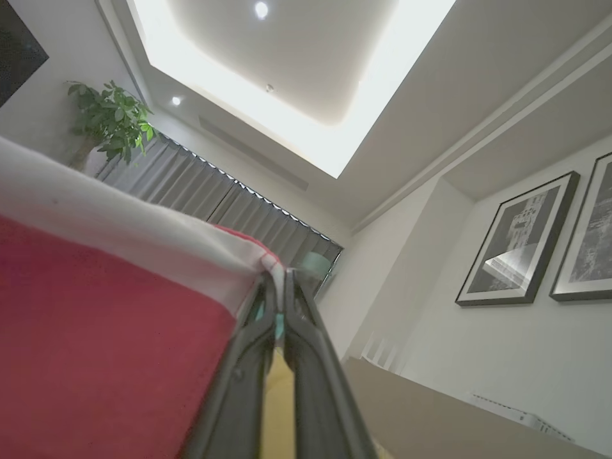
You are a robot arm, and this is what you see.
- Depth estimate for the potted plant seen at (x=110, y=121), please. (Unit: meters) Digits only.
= 2.780
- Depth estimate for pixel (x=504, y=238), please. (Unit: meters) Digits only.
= 1.512
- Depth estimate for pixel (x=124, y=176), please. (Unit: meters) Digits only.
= 3.606
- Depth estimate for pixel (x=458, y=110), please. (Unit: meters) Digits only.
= 1.932
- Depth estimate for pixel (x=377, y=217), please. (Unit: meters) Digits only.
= 3.205
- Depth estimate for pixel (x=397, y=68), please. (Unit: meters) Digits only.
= 1.979
